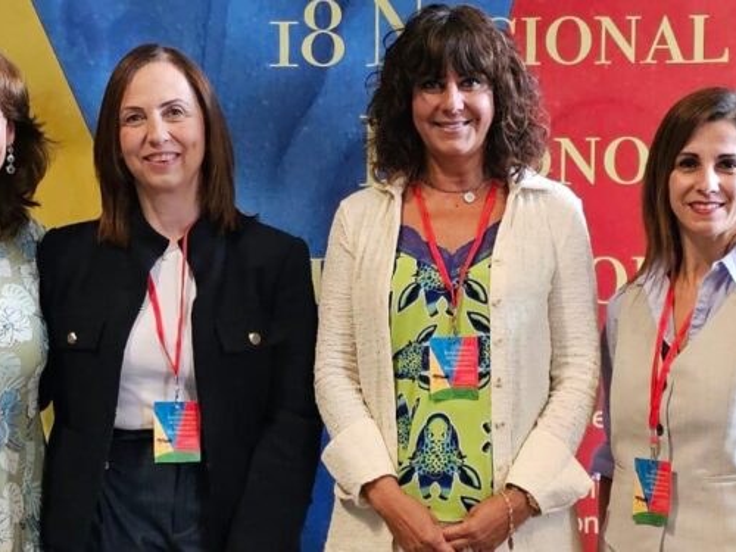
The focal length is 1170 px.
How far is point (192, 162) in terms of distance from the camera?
2.34m

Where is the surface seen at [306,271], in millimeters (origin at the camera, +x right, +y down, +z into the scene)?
(-127, -9, 2425)

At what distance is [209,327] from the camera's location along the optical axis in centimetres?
229

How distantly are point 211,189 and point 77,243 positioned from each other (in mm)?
300

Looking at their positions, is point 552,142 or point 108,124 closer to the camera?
point 108,124

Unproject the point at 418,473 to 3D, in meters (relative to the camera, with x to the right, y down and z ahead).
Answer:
(0.09, 0.37, 2.17)

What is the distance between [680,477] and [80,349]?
1166 millimetres

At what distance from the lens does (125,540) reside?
7.34 ft

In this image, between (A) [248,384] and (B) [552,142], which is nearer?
(A) [248,384]

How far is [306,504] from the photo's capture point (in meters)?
2.38

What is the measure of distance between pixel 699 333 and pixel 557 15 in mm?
1238

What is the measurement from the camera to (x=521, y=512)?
2131 millimetres

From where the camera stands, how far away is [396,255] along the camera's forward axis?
2235mm

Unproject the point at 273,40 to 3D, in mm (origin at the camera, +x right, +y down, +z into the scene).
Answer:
(-256, -636, 3153)

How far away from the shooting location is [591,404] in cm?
223

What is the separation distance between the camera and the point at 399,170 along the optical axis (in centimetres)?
236

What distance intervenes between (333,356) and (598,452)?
1.91 feet

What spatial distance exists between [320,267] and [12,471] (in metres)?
1.19

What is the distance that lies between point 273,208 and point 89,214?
0.52m

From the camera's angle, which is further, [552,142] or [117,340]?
[552,142]

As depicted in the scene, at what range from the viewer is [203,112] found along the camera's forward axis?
237 cm
